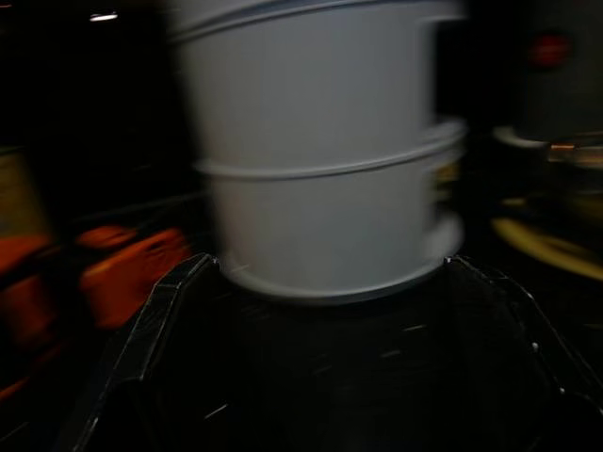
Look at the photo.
**Question:** what is the distance from camera to the surface at (493, 220) minus the distance to the surface at (392, 283)
**Answer:** 3.5 inches

**Question:** distance from camera to the surface at (479, 339)?
**Answer:** 3.4 inches

**Question:** Check whether the surface at (341, 18) lies at a greater depth than the surface at (558, 46). Return a boolean.
**Answer:** false

**Question:** Using depth, how far is the surface at (558, 46) from the surface at (493, 220)?
**Answer:** 9.2 inches

**Question:** Length of the straight line joining the surface at (341, 18) and the surface at (295, 20)?
**Answer:** 1.1 inches

**Question:** depth from camera for the surface at (295, 20)
**Answer:** 9.1 inches

**Question:** Please tell me the depth of the surface at (296, 183) as seen from the camera.
**Answer:** 10.6 inches

